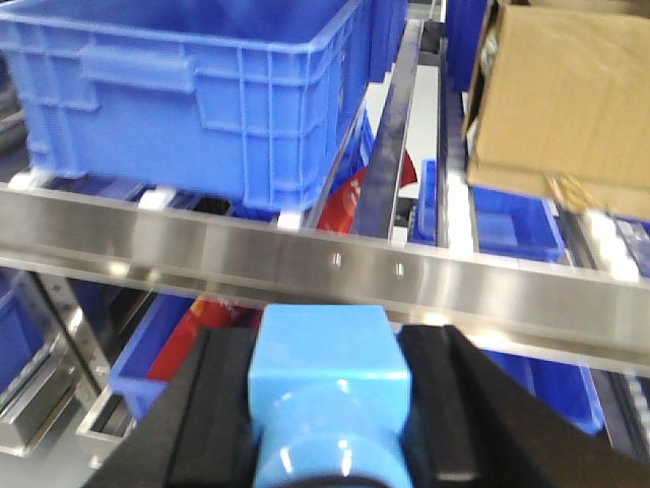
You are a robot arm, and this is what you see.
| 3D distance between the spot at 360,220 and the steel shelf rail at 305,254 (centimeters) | 8.5 |
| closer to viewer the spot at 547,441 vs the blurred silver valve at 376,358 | no blurred silver valve in view |
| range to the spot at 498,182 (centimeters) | 56.2 |
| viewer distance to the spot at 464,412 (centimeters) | 8.9 |
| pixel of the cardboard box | 569,92 |
